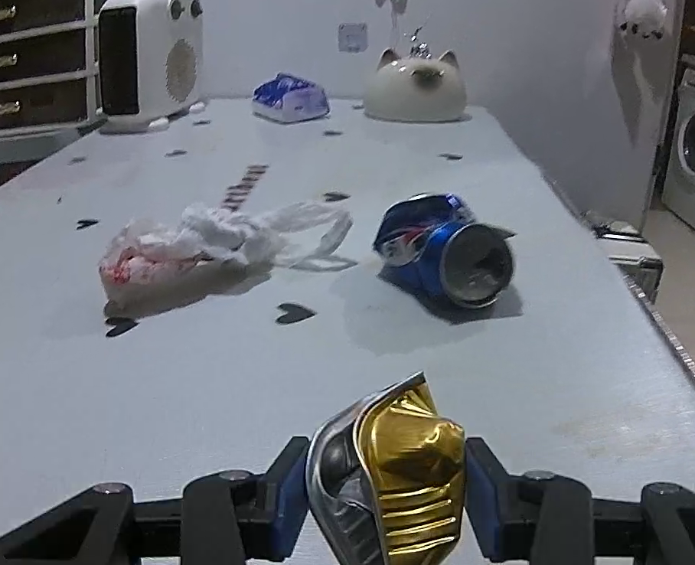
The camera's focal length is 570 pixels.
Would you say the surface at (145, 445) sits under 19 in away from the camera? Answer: Yes
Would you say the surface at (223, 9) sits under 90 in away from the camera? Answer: Yes
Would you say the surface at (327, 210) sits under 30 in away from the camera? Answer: Yes
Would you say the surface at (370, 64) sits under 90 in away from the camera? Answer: Yes
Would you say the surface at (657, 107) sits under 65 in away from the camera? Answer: Yes
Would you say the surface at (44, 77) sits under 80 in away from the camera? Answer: Yes
